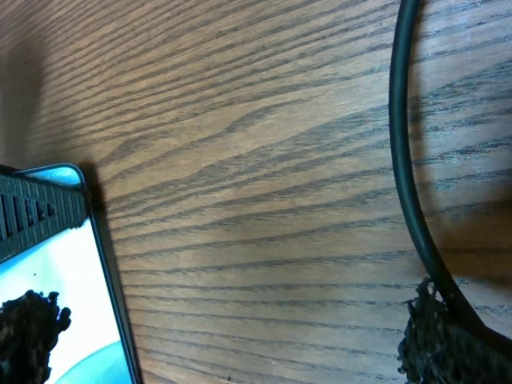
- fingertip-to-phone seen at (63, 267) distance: 157 mm
